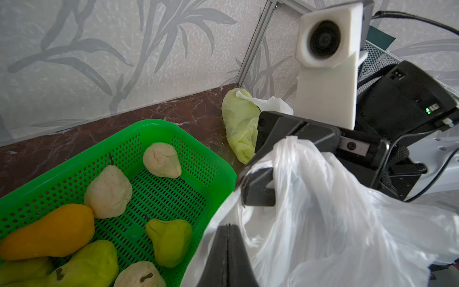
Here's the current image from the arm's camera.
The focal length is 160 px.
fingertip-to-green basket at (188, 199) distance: 31.0 centimeters.
